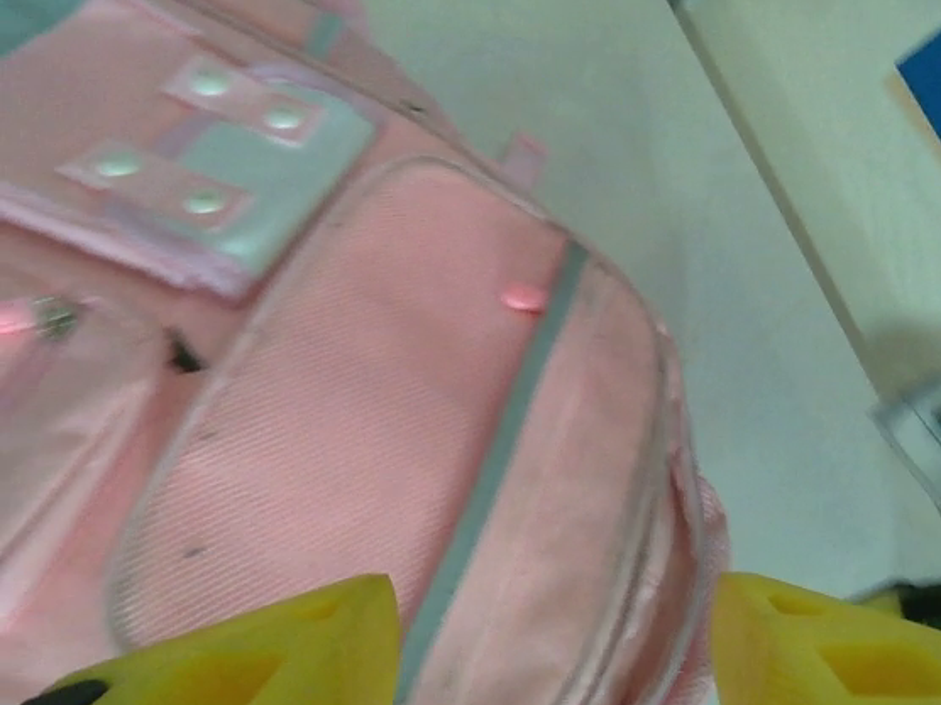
| jaw tip to the backpack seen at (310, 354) distance | 6.1 in |
